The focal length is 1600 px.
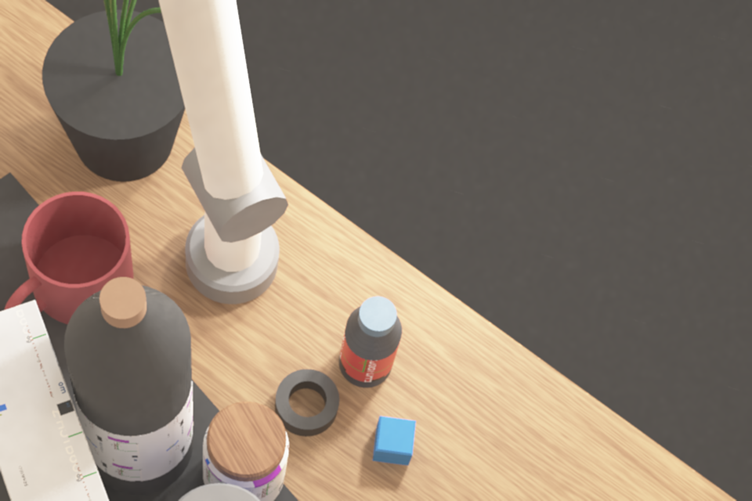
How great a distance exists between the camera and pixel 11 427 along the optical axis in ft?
3.67

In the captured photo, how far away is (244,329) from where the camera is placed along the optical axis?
4.535 feet

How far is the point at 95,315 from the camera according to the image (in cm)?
107.5

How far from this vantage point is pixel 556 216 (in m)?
2.40

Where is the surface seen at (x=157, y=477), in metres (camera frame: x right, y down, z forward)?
(-0.175, 0.182, 1.279)

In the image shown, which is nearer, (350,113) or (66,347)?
(66,347)

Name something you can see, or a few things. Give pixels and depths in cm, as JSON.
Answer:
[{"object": "bottle", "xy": [132, 384], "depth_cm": 109.2}, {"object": "mug", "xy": [73, 252], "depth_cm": 139.0}]

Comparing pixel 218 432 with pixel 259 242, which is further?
pixel 259 242

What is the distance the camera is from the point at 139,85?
4.403 ft

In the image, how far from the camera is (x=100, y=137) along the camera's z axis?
131.8 centimetres

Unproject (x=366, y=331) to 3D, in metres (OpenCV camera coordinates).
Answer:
(-0.007, 0.065, 1.281)

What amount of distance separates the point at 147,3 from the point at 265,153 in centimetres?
31.9

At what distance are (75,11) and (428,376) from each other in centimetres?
129.5

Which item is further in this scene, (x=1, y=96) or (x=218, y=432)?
(x=1, y=96)

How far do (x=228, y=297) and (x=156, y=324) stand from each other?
294 mm

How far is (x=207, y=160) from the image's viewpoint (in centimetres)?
117.7

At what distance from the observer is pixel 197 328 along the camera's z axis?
1.38 m

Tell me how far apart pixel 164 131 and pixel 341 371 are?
0.833 ft
